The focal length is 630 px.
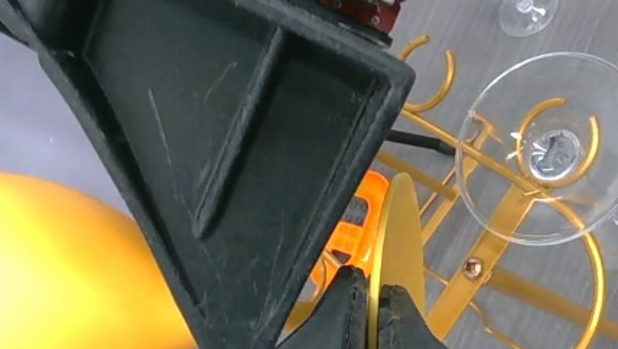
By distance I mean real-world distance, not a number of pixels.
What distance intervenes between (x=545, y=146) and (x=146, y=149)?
0.519ft

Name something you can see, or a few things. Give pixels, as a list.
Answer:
- wine glass rack (472,268)

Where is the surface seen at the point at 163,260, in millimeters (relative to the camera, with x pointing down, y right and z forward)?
(18, -29, 130)

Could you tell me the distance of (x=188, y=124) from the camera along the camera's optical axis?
0.12 metres

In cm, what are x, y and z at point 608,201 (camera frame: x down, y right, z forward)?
(0.9, 10.4, 20.6)

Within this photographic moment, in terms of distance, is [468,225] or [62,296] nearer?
[62,296]

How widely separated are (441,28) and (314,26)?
674mm

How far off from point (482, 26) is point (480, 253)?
524 millimetres

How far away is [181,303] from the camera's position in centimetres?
13.4

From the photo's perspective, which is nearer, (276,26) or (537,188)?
(276,26)

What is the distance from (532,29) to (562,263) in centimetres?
26.4

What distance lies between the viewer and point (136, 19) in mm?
121

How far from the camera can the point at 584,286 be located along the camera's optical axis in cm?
52.2

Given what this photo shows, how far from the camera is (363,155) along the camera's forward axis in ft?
0.39

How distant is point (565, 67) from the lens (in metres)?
0.23

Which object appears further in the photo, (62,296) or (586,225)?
(586,225)

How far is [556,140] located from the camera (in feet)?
0.74

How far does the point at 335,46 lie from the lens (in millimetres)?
108
